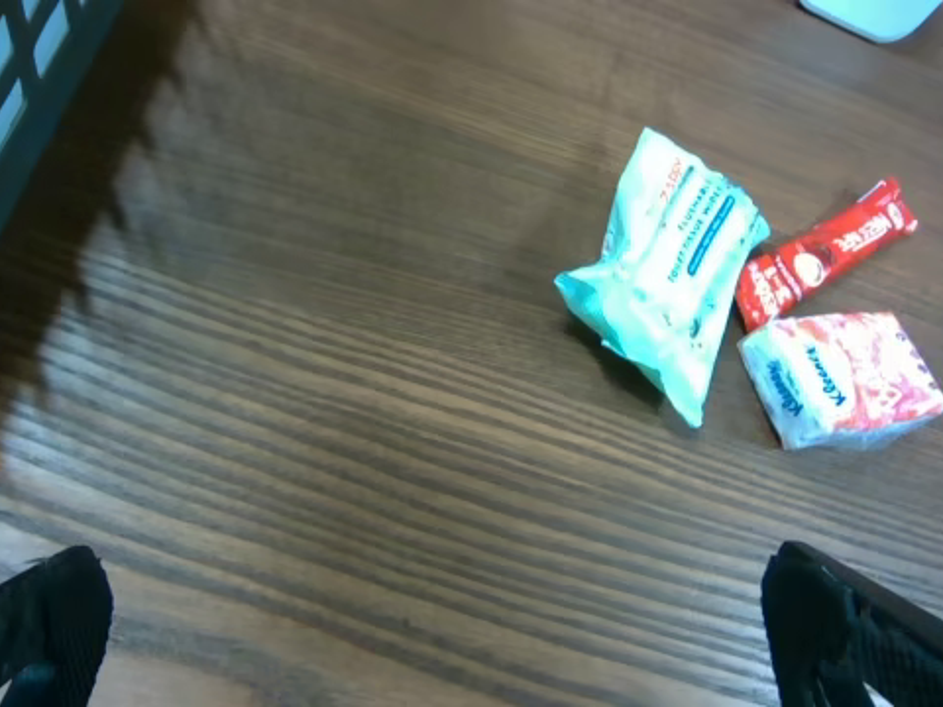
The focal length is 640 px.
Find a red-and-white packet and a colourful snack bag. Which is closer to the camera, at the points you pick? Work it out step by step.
Red-and-white packet: at (780, 277), depth ≈ 30.8 cm
Colourful snack bag: at (845, 385), depth ≈ 26.7 cm
Depths: 26.7 < 30.8
Answer: colourful snack bag
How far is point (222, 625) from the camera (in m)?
0.201
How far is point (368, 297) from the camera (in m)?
0.261
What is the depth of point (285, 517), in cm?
21.9
